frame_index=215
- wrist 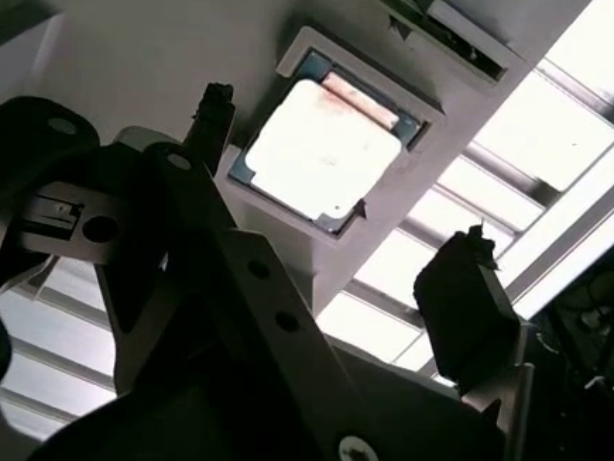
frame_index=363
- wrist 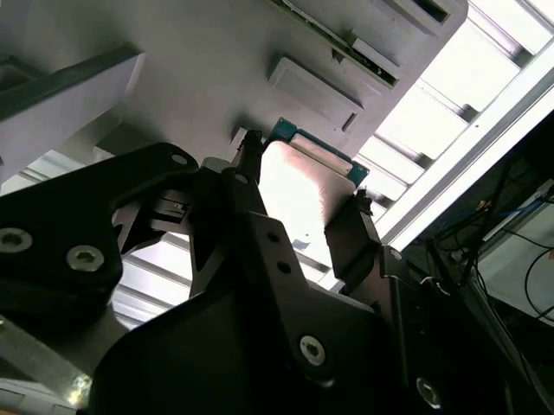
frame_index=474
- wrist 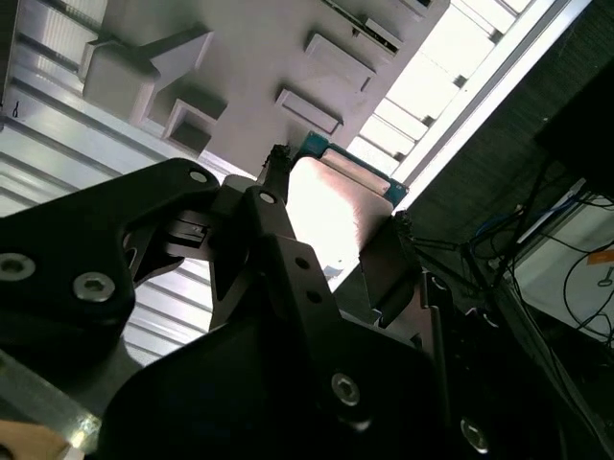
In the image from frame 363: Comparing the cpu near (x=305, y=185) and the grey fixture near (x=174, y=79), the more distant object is the grey fixture.
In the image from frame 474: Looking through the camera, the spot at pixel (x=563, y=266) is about 129.2 centimeters away.
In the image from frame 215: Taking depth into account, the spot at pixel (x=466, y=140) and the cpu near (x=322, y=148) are 5.5 centimeters apart.
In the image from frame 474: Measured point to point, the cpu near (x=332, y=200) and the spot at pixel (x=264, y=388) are 8.6 centimeters apart.
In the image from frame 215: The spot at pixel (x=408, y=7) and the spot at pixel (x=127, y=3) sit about 8.9 centimeters from each other.
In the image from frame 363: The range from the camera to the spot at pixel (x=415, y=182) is 24.6 centimeters.
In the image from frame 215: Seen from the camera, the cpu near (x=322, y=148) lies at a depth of 19.1 centimeters.
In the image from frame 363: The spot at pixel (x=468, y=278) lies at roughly 101.8 centimeters from the camera.
